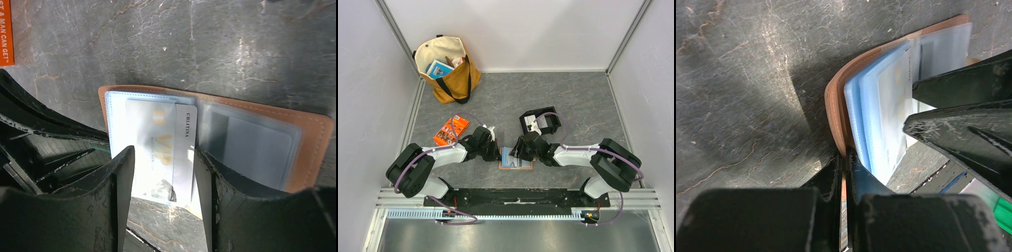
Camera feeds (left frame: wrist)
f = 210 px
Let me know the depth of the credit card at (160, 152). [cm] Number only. 16.3
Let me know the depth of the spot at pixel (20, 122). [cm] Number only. 13.9
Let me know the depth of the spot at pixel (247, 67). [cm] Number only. 11.5
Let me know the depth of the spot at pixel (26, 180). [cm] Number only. 15.5
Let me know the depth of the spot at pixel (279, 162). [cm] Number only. 12.1
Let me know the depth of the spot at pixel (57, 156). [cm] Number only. 17.1
